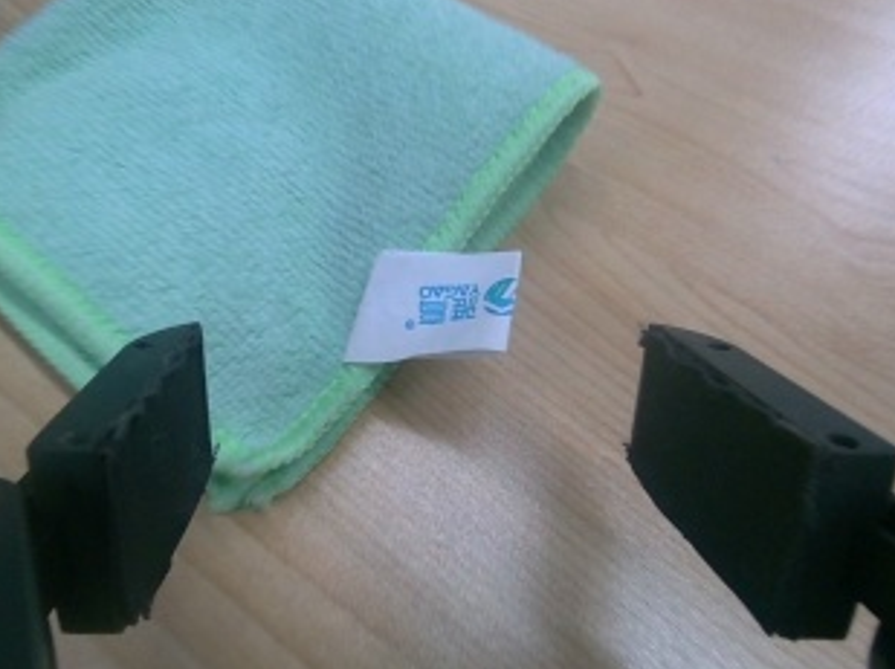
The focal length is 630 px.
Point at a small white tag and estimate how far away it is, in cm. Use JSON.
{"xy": [438, 302], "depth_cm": 10.2}
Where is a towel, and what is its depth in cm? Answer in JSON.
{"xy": [212, 134], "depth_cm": 13.8}
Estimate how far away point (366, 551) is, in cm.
11.4
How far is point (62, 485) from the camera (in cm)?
6.4
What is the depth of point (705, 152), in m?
0.161
